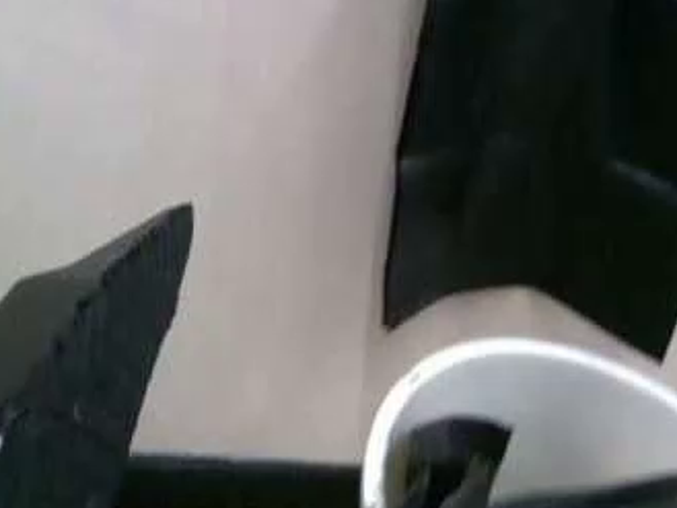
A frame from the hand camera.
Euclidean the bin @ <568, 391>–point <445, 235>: 14.3 cm.
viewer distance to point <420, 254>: 53.5 cm.
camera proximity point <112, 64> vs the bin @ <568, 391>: The bin @ <568, 391>.
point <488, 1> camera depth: 47.6 cm.
